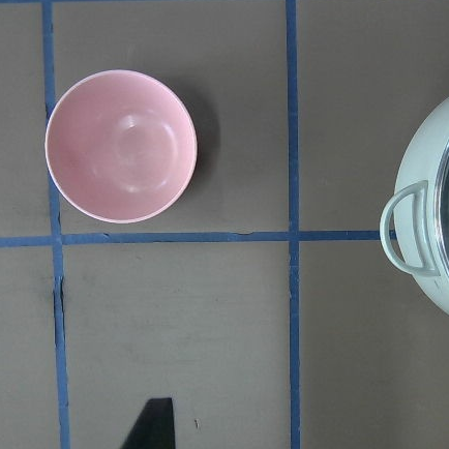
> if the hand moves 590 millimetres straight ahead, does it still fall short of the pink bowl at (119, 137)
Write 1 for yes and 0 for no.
0
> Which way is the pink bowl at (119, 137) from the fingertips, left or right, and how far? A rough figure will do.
Left by 7 inches.
